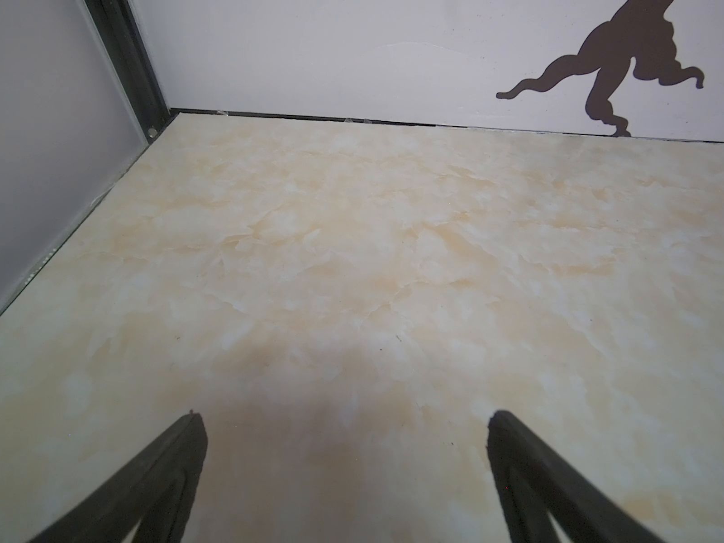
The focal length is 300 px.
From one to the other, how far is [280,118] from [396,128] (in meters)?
0.160

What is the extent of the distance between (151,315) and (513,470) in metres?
0.212

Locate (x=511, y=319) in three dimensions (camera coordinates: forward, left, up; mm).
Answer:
(216, -102, -30)

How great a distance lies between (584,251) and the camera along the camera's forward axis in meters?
0.264

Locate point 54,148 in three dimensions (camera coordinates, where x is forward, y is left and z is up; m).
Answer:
(0.273, 0.301, 0.112)

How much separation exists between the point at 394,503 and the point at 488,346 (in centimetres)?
10.3

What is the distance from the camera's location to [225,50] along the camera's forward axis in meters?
0.358

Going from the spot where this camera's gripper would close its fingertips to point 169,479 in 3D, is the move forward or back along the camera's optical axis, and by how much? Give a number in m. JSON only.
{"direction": "back", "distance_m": 0.018}

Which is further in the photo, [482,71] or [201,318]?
[482,71]

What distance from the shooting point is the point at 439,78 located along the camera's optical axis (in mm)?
388

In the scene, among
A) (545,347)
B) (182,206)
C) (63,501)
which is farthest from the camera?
(182,206)

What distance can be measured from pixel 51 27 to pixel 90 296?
10.44 inches

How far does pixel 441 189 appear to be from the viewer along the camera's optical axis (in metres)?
0.303

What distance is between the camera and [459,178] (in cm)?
31.7

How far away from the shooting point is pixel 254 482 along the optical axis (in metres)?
0.146

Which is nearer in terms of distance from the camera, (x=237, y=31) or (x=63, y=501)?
(x=63, y=501)

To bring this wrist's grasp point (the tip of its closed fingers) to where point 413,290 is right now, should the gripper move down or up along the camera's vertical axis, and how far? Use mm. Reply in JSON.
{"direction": "up", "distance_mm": 35}

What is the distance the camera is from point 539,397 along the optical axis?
0.185 m

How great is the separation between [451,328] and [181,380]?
0.170 metres

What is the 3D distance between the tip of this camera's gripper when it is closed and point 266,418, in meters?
0.086

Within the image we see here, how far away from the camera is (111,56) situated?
0.325 metres

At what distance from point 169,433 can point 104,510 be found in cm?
2.0

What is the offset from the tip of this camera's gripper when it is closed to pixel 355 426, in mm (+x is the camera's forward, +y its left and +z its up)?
(70, -3, -30)

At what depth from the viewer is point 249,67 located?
14.61 inches

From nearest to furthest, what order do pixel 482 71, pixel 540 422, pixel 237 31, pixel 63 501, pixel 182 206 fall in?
pixel 63 501, pixel 540 422, pixel 182 206, pixel 237 31, pixel 482 71

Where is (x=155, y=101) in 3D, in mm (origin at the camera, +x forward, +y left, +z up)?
(375, 273, 210)

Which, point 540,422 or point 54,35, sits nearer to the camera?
point 540,422
